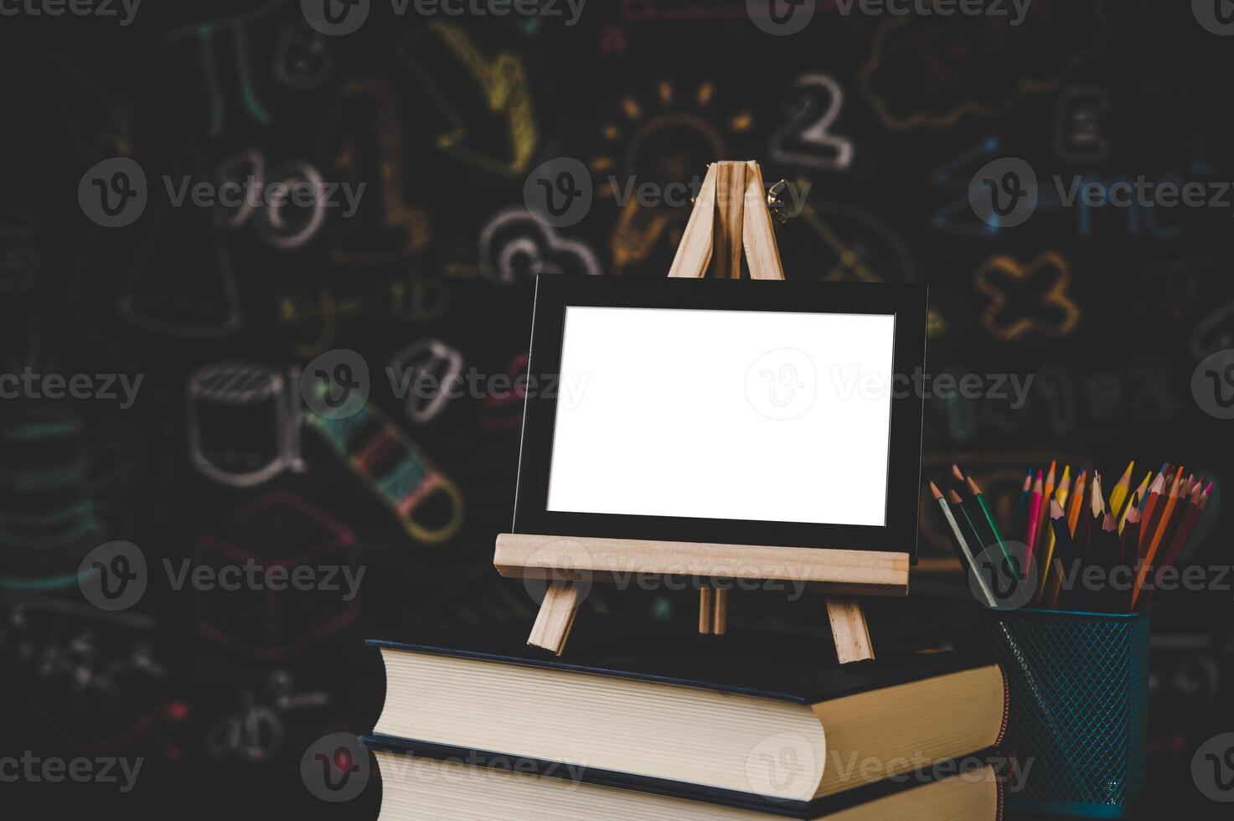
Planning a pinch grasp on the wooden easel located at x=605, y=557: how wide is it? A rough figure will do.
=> Just about 7 in.
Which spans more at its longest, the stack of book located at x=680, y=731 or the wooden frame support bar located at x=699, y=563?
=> The stack of book, I'd say.
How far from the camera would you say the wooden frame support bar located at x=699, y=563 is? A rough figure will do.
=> About 33 in.
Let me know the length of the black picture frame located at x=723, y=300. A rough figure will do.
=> Best guess, 7 in.
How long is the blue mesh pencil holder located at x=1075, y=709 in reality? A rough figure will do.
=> It comes to about 4 in.
